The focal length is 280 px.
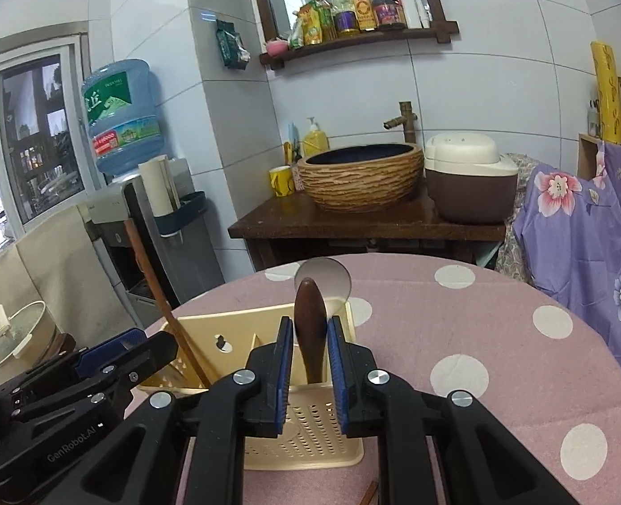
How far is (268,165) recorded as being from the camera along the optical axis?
1039 millimetres

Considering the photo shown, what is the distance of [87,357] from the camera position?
120mm

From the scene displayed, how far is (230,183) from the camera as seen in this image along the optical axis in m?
0.857

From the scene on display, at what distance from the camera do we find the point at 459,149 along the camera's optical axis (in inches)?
18.72

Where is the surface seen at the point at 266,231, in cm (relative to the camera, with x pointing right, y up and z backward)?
(-12.7, 6.0, -79.0)

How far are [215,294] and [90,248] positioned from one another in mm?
723

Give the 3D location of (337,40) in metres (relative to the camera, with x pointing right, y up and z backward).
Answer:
(0.093, 0.738, -0.745)

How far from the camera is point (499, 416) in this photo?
0.627 ft

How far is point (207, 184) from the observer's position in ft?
2.866

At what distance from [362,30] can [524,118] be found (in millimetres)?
664

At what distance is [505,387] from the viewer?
0.714ft

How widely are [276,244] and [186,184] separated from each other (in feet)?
1.278

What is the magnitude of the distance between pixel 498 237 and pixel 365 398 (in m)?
0.628

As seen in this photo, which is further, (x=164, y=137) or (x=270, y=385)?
(x=164, y=137)

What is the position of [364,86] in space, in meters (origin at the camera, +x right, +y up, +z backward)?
(0.202, 0.623, -0.883)

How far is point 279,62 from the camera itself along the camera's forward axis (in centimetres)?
90.9

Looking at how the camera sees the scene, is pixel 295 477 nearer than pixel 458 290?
Yes

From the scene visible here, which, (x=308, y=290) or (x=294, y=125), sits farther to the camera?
(x=294, y=125)

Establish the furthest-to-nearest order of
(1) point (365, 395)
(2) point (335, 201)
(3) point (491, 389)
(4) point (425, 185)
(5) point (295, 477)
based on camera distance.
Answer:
(4) point (425, 185) → (2) point (335, 201) → (3) point (491, 389) → (5) point (295, 477) → (1) point (365, 395)

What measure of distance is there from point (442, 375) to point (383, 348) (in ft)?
0.274

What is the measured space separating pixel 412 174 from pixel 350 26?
58.8 centimetres

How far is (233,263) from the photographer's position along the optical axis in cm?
101.5

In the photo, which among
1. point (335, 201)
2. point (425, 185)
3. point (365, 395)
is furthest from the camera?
point (425, 185)
